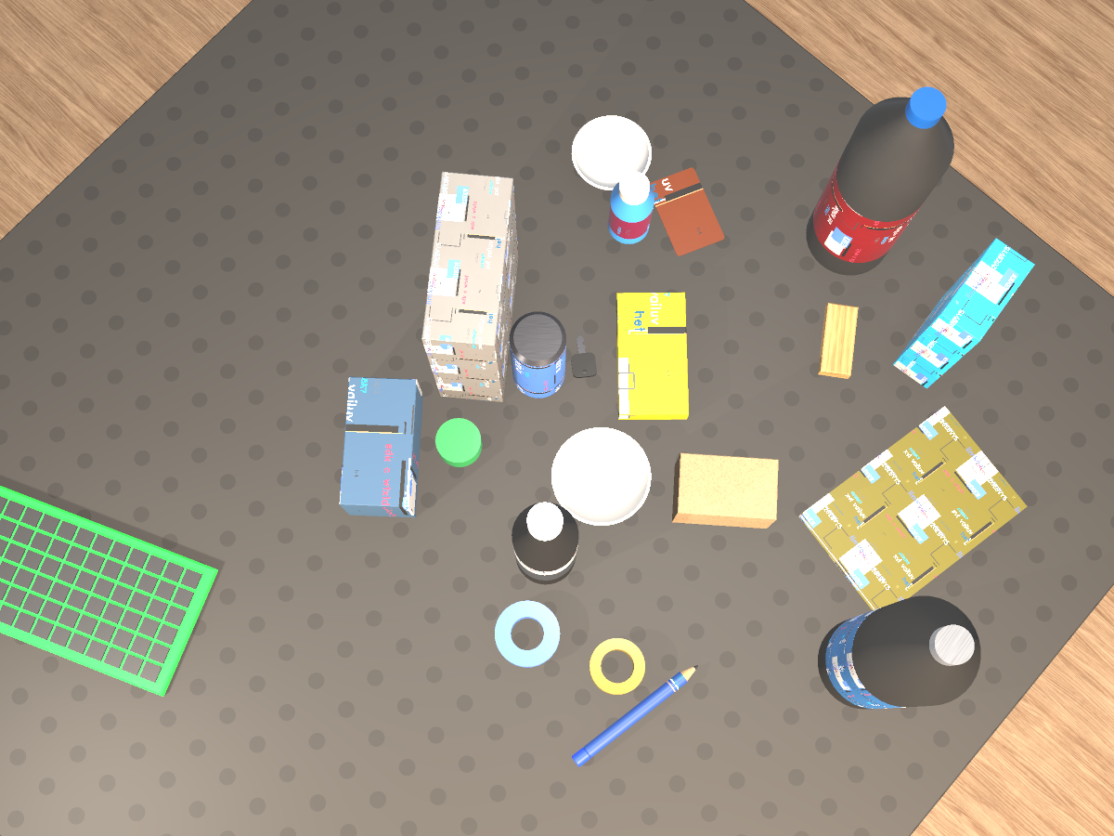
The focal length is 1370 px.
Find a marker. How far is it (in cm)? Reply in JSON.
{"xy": [632, 716], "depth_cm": 131.3}
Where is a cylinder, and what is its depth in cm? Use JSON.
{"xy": [459, 442], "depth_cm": 135.9}
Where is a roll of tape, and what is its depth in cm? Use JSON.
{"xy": [518, 615], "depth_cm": 132.8}
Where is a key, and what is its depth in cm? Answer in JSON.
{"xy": [583, 361], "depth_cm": 139.9}
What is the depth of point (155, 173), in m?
1.445
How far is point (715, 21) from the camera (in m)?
1.487
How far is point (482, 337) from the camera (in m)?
1.186
